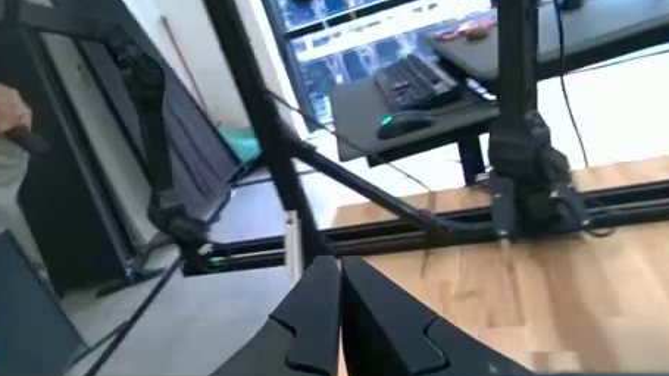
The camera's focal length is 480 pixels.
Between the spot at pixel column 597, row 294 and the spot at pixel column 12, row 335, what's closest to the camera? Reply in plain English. Of the spot at pixel column 597, row 294 and the spot at pixel column 12, row 335, the lower depth value goes to the spot at pixel column 597, row 294.
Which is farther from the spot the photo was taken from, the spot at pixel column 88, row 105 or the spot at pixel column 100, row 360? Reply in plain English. Given the spot at pixel column 88, row 105 and the spot at pixel column 100, row 360, the farther one from the lens is the spot at pixel column 88, row 105.
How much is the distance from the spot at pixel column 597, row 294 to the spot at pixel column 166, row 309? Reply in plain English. The distance from the spot at pixel column 597, row 294 to the spot at pixel column 166, row 309 is 2.22 meters.
